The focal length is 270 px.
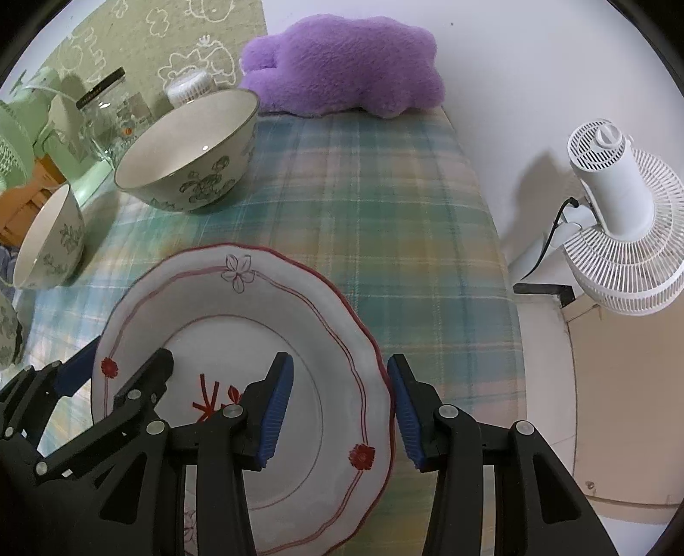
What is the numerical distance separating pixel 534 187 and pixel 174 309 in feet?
1.974

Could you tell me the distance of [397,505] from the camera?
10.0 centimetres

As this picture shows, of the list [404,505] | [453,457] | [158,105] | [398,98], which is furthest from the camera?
[158,105]

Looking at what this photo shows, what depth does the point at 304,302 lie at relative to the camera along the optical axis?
115 millimetres

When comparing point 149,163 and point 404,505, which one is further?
point 149,163

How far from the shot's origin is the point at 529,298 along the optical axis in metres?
0.891

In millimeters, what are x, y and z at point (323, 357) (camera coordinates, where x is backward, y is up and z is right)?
(-112, -35, -8)

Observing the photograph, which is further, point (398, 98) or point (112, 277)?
point (398, 98)

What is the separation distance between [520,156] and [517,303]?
2.363 feet

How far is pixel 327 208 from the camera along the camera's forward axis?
187 millimetres

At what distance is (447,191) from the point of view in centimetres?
19.2

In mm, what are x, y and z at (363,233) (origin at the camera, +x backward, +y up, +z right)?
(-176, 30, 15)

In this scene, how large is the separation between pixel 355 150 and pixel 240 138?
10.9cm

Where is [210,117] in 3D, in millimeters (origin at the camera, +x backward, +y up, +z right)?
(-178, 141, -112)

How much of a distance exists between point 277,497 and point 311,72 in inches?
13.04

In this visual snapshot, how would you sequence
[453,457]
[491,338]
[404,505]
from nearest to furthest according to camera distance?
[453,457], [404,505], [491,338]

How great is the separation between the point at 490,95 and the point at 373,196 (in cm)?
29.6

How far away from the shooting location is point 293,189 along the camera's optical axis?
0.198 meters

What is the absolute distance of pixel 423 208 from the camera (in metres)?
0.184

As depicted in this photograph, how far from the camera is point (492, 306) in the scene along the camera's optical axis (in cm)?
14.9

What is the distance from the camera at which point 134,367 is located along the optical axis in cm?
11.5

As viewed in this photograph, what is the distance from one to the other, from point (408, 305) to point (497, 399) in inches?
3.15

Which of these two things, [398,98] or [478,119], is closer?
[398,98]
